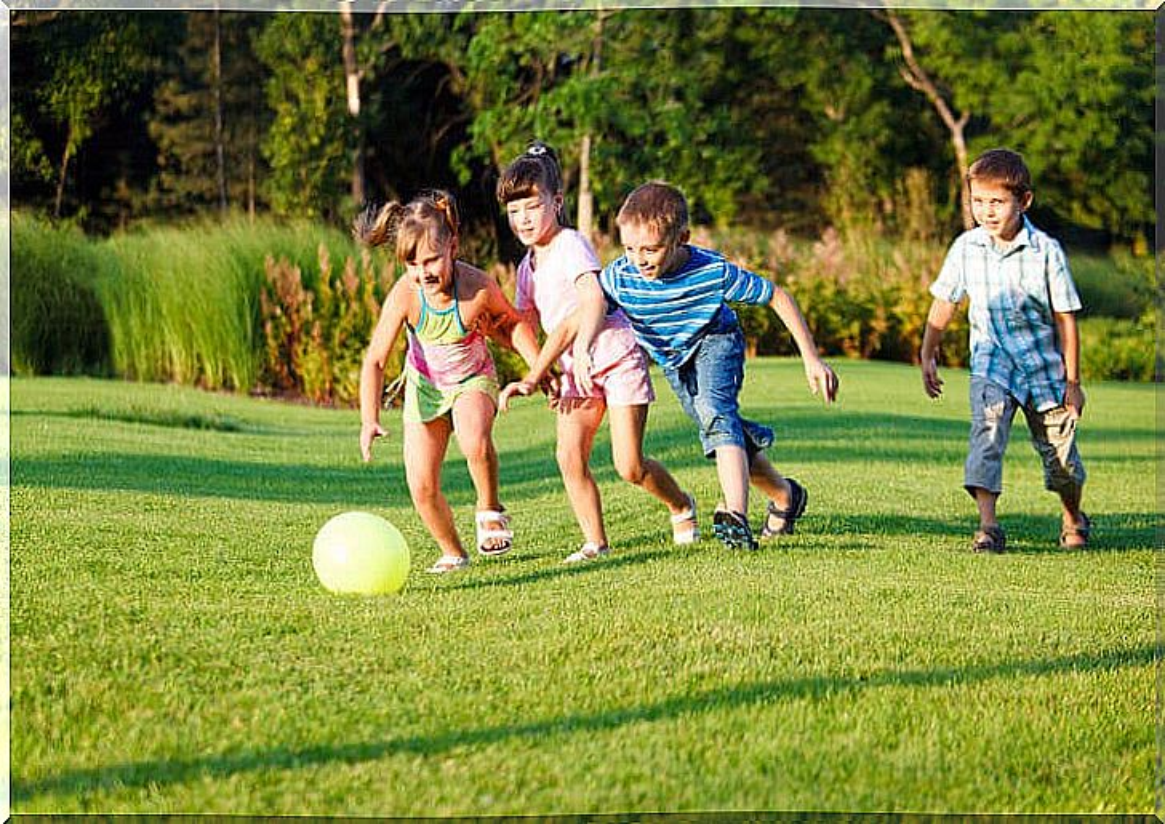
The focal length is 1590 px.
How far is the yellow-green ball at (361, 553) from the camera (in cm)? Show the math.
Edges: (311, 555), (410, 555)
True span ≈ 31.6 cm
Span in pixels = 410 − 311 = 99 px
Depth = focal length × true span ÷ span in pixels = 1590 × 31.6 ÷ 99 = 507.5 cm
